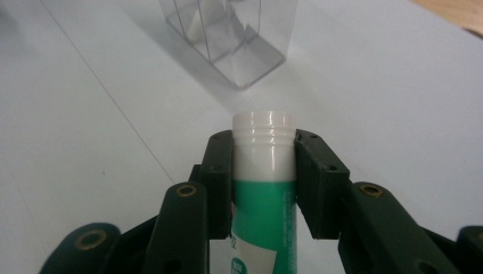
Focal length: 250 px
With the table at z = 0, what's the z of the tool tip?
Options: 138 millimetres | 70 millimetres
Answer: 70 millimetres
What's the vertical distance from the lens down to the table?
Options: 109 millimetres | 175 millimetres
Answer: 175 millimetres
